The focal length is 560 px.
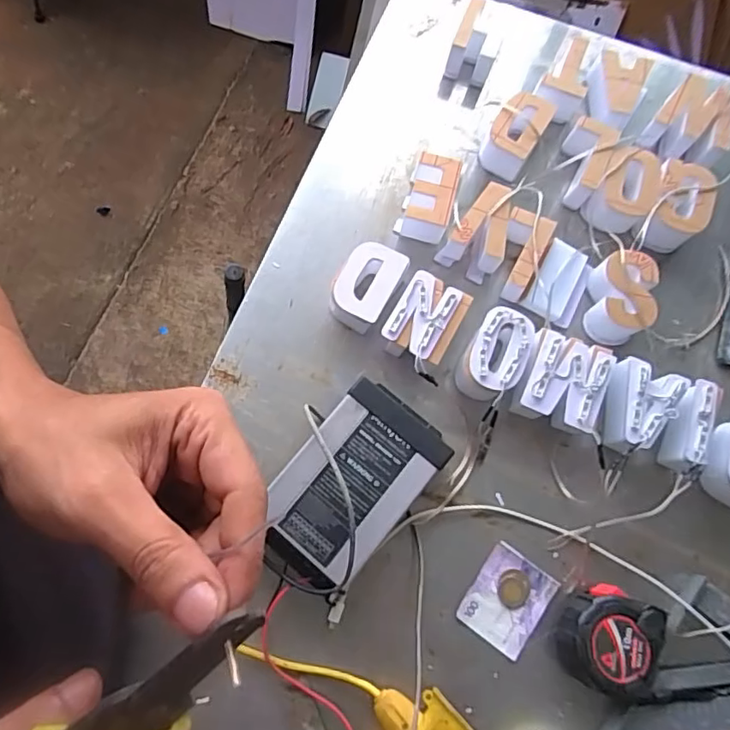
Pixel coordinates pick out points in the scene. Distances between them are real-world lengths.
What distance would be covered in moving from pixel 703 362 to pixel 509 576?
0.309m

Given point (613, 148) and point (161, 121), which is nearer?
point (613, 148)

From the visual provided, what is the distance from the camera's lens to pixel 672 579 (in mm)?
564

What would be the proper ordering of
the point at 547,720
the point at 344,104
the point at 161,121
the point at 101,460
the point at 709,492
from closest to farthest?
1. the point at 101,460
2. the point at 547,720
3. the point at 709,492
4. the point at 344,104
5. the point at 161,121

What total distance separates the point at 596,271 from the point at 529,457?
21.4cm

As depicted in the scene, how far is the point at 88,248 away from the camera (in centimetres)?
139.9

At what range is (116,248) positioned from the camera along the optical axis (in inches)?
55.07

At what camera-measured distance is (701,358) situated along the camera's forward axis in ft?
2.104

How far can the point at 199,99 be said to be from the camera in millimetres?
1556

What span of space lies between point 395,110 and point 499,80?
167 millimetres

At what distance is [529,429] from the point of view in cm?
60.6

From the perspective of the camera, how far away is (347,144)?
0.680m

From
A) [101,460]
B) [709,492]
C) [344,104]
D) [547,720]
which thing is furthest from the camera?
[344,104]

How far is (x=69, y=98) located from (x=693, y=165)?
163.5 cm

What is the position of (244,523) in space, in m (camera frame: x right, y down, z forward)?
(-0.042, 0.054, 0.193)

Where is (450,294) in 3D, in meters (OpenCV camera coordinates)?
(0.082, -0.073, 0.575)

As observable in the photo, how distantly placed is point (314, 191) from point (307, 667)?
1.604ft

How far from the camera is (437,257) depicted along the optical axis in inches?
25.10

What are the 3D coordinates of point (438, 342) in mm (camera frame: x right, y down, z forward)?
(68, -24, 559)

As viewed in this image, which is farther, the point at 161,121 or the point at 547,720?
the point at 161,121

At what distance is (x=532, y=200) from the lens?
0.665m

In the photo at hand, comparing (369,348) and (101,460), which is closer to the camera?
(101,460)

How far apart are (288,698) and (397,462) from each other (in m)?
0.229
